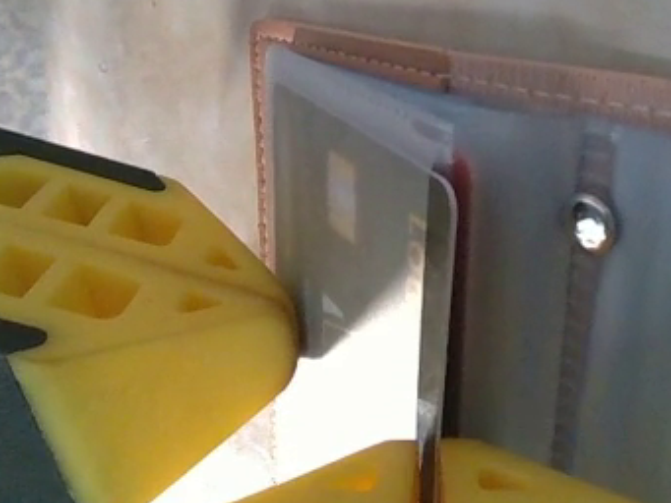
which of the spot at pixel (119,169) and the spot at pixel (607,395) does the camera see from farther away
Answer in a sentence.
The spot at pixel (119,169), it's more distant.
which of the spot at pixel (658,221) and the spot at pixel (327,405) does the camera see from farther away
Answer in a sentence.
The spot at pixel (327,405), it's more distant.
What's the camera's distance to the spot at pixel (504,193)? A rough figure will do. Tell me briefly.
Around 10 cm.
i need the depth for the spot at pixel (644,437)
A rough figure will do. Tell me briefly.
Estimated at 9 cm.
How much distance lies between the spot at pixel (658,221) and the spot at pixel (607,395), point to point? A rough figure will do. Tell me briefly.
2 cm
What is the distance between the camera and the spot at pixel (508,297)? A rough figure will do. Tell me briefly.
Somewhere near 10 cm.
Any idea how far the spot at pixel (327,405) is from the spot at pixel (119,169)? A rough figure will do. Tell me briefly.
roughly 6 cm
